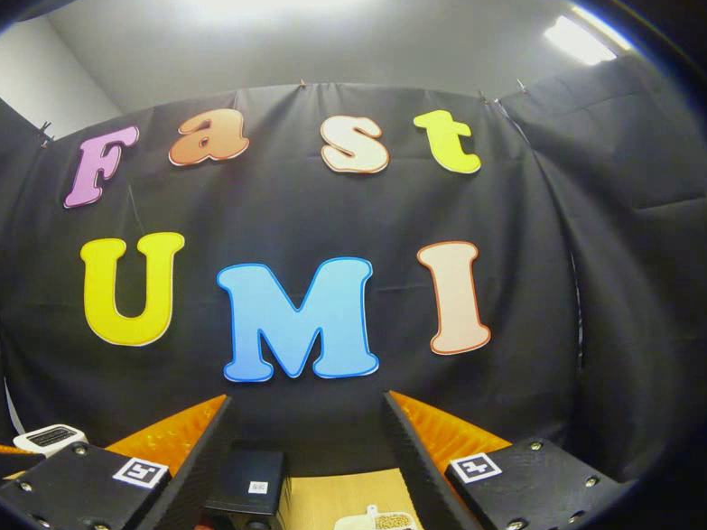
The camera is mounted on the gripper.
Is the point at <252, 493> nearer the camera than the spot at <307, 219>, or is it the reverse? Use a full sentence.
Checking the point at <252, 493> against the spot at <307, 219>, the one with less depth is the point at <252, 493>.
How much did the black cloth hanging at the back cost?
I can't tell what the black cloth cost from a photo.
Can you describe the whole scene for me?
A wide-angle view shows a black cloth backdrop decorated with large colourful letters, with a pale ceiling and a light above. Two gripper fingers with orange inner parts and black-and-white square markers reach in from the bottom. Between them are a black box and a light wooden surface with a white container on it.
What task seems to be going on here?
No clear task is under way, as the gripper is open and holding nothing while it faces the lettered backdrop.
